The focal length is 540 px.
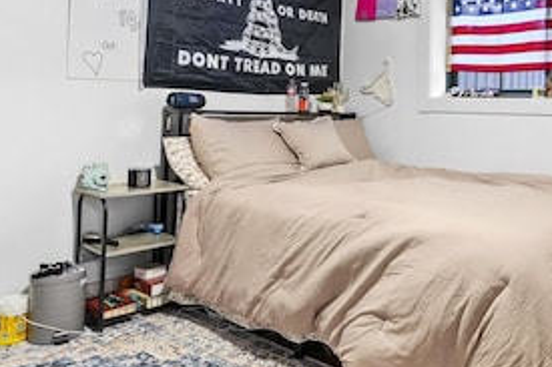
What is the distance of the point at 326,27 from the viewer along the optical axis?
12.8 ft

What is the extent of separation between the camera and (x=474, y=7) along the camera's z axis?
11.1 feet

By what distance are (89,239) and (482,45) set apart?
8.38 ft

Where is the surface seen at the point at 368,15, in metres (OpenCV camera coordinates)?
(0.68, -1.24, 3.80)

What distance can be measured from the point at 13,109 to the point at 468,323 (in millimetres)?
2204

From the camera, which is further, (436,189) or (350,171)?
(350,171)

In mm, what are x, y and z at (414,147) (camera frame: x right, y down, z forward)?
(972, -250, 3635)

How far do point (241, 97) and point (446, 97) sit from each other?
1.33 m

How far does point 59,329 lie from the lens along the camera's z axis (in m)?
2.76

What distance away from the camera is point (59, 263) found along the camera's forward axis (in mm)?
2921

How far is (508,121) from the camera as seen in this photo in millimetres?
3078

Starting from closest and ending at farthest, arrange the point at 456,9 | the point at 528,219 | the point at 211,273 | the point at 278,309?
the point at 528,219 < the point at 278,309 < the point at 211,273 < the point at 456,9

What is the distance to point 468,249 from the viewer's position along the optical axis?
1.67m

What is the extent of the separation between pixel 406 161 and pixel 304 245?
1720 millimetres

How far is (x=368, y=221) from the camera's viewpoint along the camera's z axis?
2042 millimetres

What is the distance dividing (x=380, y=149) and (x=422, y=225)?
6.76ft

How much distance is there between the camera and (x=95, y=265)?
3.05m

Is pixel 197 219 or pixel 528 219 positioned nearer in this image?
pixel 528 219

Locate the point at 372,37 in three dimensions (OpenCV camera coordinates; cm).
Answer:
(72, -109, 385)

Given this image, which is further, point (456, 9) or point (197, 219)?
point (456, 9)

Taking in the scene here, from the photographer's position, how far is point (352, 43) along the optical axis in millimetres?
3998

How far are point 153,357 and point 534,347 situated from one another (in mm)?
1585

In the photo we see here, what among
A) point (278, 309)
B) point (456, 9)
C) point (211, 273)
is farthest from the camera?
point (456, 9)
